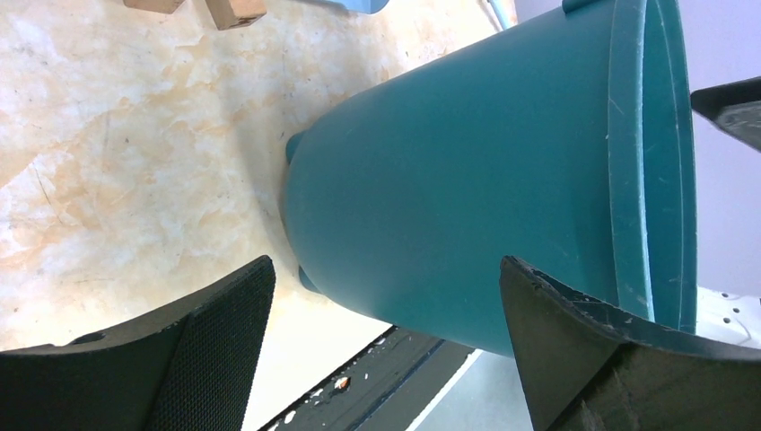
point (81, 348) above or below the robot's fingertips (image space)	below
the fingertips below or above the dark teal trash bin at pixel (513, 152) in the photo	below
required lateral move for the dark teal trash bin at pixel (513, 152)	right
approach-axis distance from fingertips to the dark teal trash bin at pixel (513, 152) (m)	0.049
